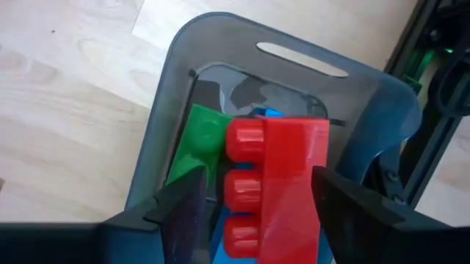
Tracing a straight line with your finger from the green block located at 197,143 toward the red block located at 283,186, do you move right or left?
right

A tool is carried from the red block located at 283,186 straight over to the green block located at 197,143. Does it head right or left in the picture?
left

